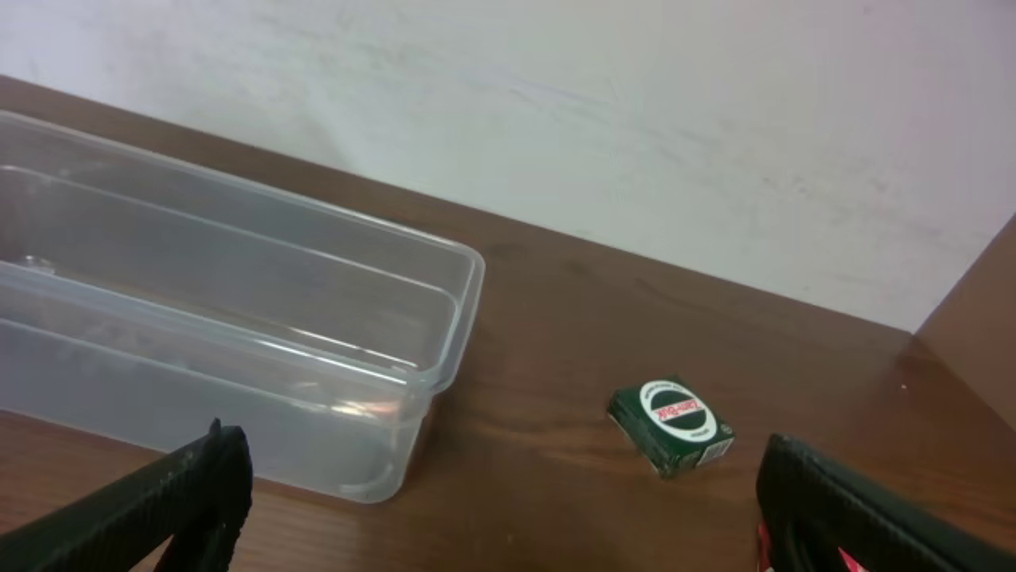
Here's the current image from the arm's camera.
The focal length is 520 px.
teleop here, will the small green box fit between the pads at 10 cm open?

Yes

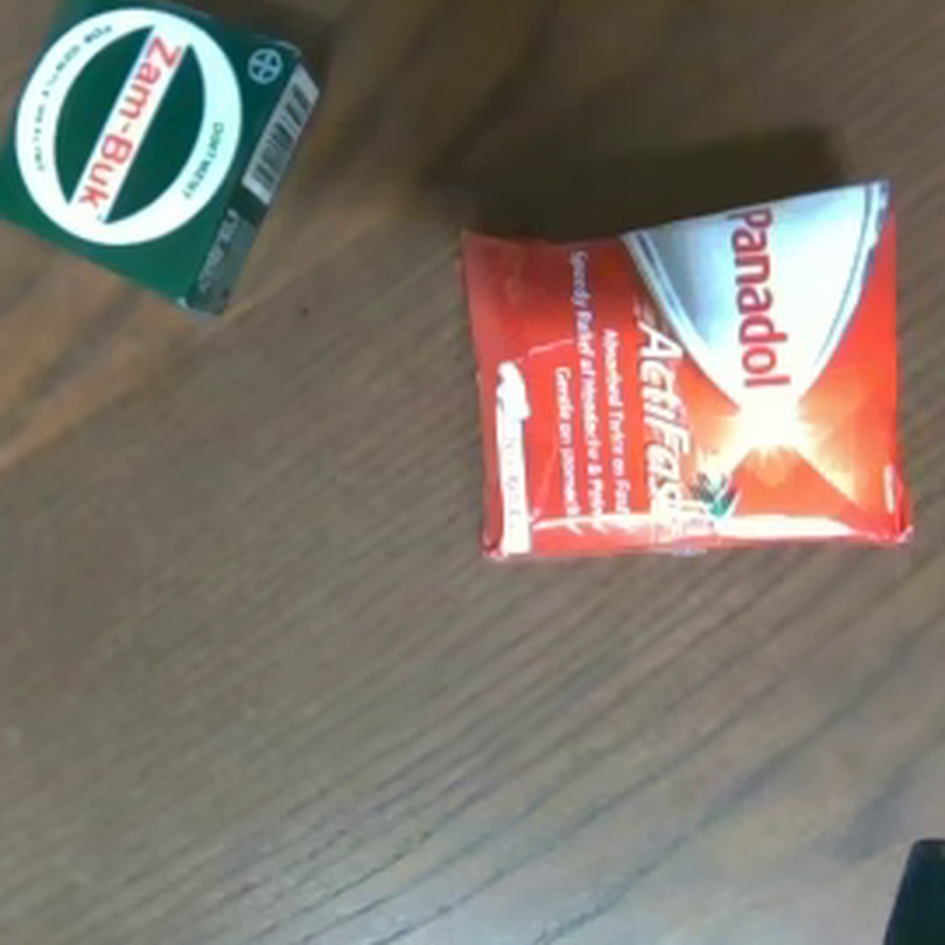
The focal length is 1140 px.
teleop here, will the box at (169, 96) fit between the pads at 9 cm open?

Yes

